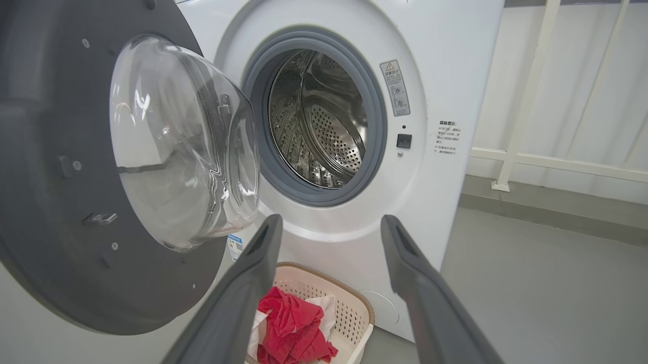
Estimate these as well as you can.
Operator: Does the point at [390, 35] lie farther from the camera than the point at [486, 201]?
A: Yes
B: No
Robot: B
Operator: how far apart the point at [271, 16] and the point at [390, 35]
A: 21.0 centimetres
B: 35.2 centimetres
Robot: A
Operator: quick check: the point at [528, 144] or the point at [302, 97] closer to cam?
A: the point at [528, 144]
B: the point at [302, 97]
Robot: B
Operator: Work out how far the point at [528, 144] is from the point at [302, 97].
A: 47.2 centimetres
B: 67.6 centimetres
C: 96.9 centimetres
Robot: C
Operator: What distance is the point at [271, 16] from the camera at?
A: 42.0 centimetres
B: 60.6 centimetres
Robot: A
